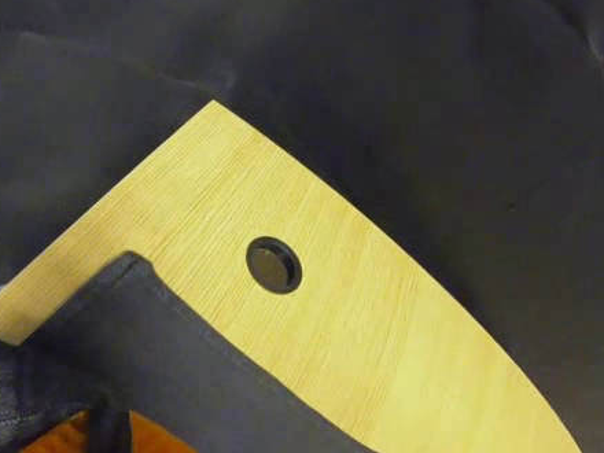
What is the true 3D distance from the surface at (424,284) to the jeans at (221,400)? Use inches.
11.7 in

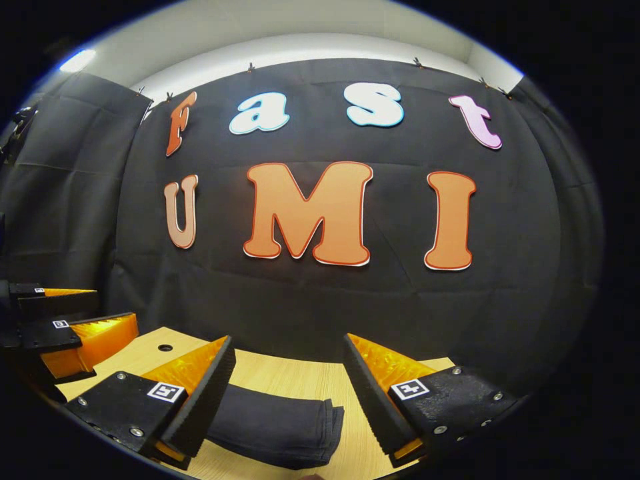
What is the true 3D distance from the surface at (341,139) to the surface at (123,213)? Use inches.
37.2 in

